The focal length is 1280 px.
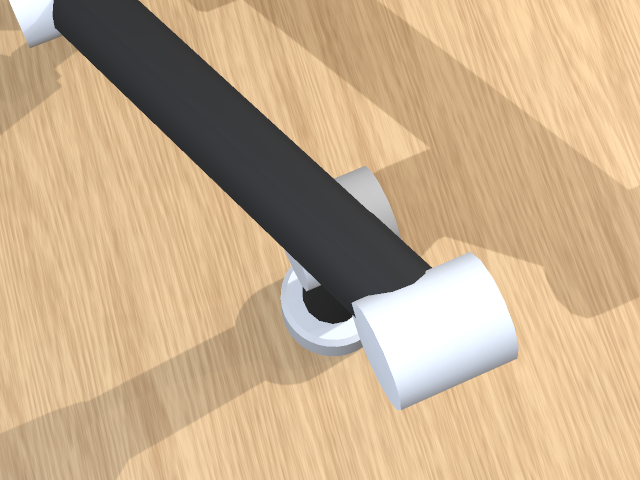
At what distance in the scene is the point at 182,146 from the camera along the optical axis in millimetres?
671

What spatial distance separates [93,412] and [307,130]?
0.27 meters

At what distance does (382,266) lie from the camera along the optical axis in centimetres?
61.2

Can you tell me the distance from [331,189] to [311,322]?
10.92 inches

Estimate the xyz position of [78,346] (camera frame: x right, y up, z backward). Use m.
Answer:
(-0.175, -0.077, -0.930)

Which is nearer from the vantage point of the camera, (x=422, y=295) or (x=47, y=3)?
(x=422, y=295)

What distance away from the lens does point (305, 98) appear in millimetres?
996

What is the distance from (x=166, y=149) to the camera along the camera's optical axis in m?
0.98

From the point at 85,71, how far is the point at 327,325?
0.29 meters

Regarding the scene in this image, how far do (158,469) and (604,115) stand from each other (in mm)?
432

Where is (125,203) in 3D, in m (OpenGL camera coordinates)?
(-0.147, 0.028, -0.967)

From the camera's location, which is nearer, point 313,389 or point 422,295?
point 422,295

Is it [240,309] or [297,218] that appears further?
[240,309]

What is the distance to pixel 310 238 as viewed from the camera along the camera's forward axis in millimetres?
626

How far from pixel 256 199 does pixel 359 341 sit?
0.28 metres

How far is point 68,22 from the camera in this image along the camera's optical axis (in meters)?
0.70

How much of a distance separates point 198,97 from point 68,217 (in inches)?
13.07

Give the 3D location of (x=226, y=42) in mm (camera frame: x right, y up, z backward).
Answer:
(-74, 156, -1012)

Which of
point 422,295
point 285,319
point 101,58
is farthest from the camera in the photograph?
point 285,319

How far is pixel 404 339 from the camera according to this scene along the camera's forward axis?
0.59 metres

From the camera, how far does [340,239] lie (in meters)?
0.62

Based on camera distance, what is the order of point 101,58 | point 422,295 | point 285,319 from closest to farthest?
point 422,295 → point 101,58 → point 285,319

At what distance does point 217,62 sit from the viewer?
1.01 metres
